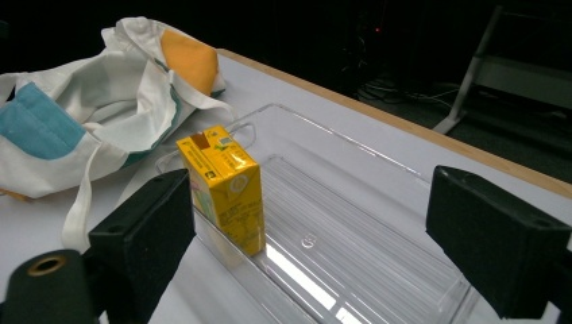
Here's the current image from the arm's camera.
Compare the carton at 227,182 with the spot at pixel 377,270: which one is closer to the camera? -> The carton at 227,182
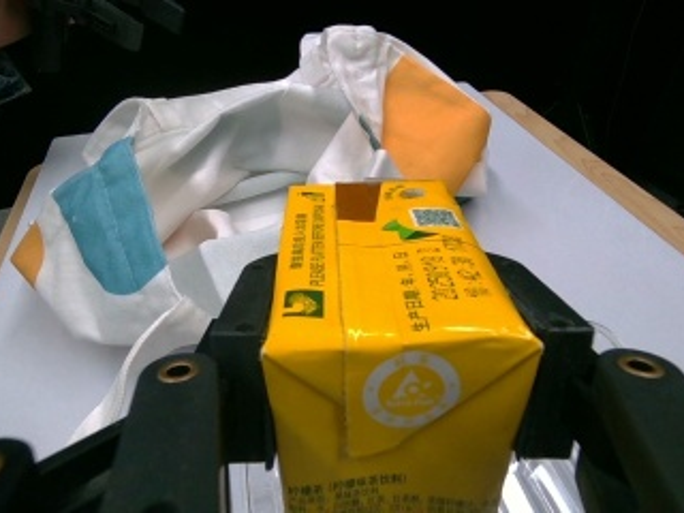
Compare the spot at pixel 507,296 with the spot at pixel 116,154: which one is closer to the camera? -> The spot at pixel 507,296
